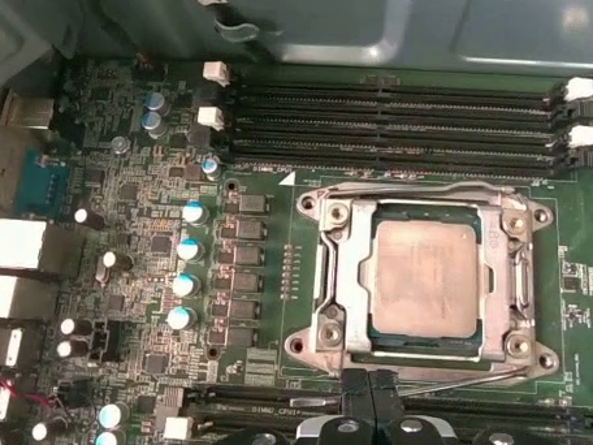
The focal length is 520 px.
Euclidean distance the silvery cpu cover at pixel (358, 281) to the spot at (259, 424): 6.2 cm
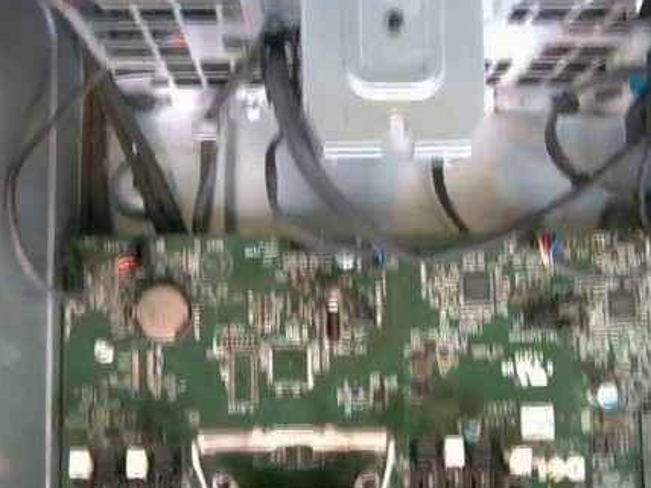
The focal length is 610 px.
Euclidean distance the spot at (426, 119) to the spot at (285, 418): 12.8 cm
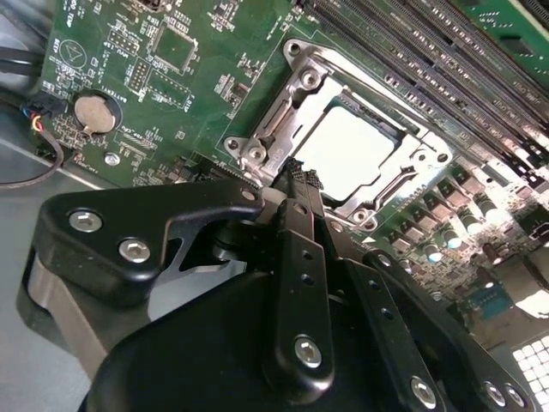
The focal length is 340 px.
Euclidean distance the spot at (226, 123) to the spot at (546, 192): 17.8 cm
